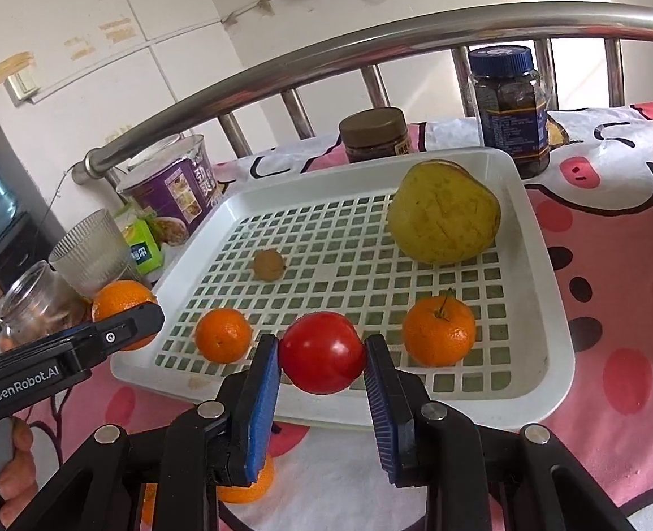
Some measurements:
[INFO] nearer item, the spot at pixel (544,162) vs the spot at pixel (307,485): The spot at pixel (307,485)
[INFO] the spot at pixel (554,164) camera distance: 281 millimetres
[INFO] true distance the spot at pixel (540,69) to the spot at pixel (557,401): 495 millimetres
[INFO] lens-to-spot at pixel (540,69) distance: 387 millimetres
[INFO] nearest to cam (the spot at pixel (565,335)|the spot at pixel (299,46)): The spot at pixel (565,335)
